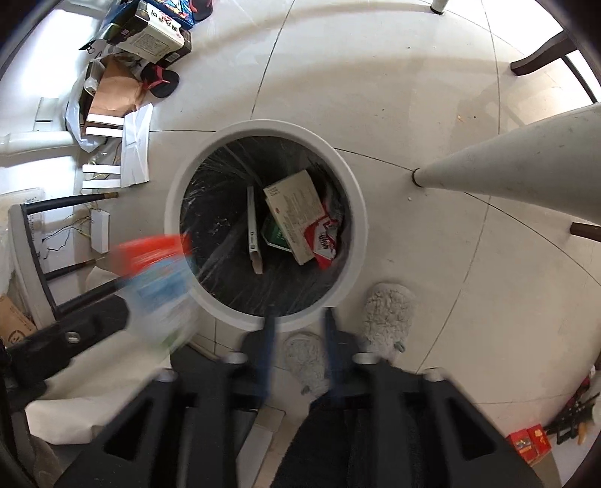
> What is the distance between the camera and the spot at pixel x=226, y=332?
Approximately 62.7 cm.
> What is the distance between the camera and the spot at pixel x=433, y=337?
Approximately 49.2 cm.
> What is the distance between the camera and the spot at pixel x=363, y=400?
Approximately 6.2 cm.
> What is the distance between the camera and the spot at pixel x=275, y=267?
Approximately 38.8 cm.
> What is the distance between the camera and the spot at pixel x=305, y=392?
Approximately 51.4 cm.
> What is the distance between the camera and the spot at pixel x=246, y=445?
Approximately 51.3 cm.
